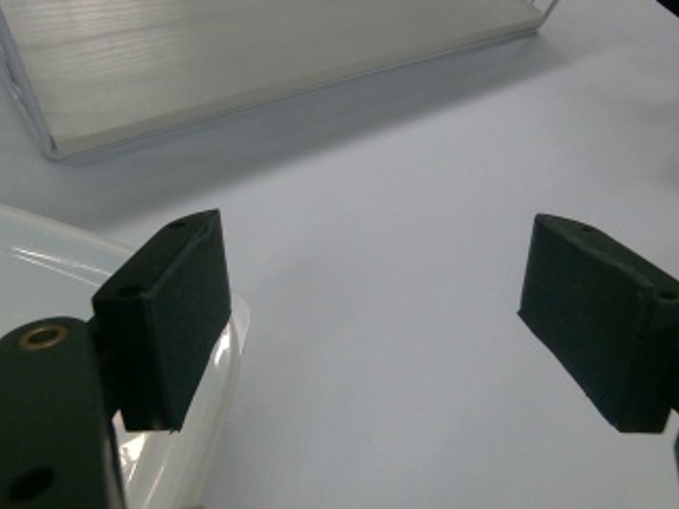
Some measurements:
[request] From this vantage point, how far off is pixel (463, 77)? No need to be exact.
[reply] Roughly 339 mm from the viewpoint.
[request] From this vantage point, how far off is pixel (234, 181)? No need to be exact.
[reply] Roughly 239 mm from the viewpoint.
[request] From this vantage point, how far off is pixel (548, 427)? No need to be exact.
[reply] Roughly 213 mm from the viewpoint.
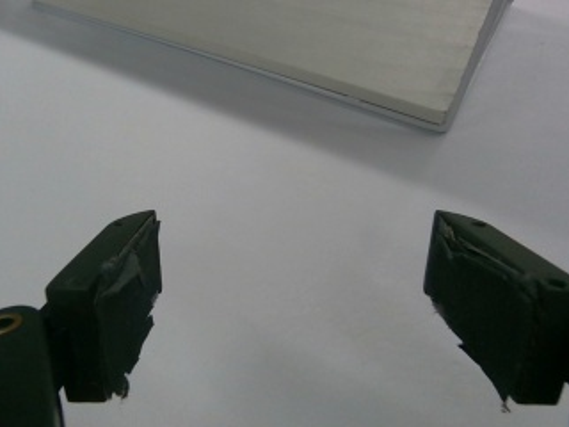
[request] From this vantage point, how far off is pixel (267, 303)? No need to be exact.
[reply] Roughly 182 mm from the viewpoint.
[request] From this vantage point, how far off is pixel (374, 221)? No need to be exact.
[reply] Roughly 204 mm from the viewpoint.
[request] From this vantage point, how far off is pixel (468, 358)? No need to be exact.
[reply] Roughly 165 mm from the viewpoint.
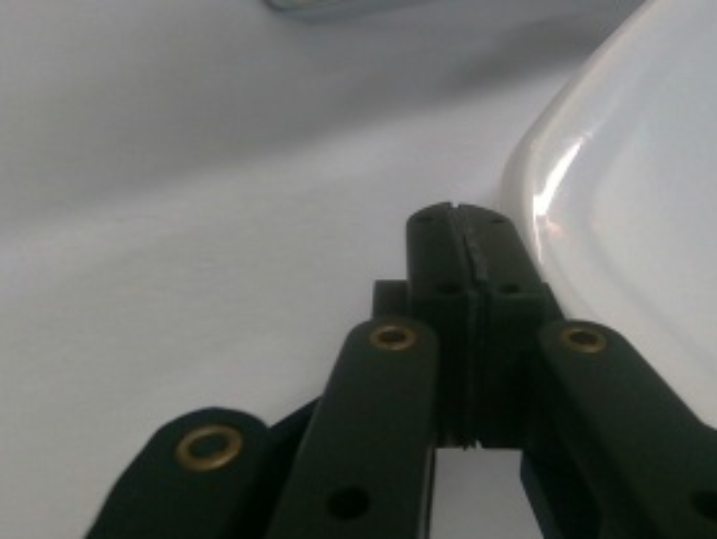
[request] From this vantage point, how far off is pixel (205, 29)? No need to be exact.
[reply] Roughly 169 mm from the viewpoint.
[request] From this vantage point, how far off is pixel (97, 475)? No need to be exact.
[reply] Roughly 126 mm from the viewpoint.
[request] From this vantage point, how far off is pixel (363, 478)? No need to be exact.
[reply] Roughly 56 mm from the viewpoint.
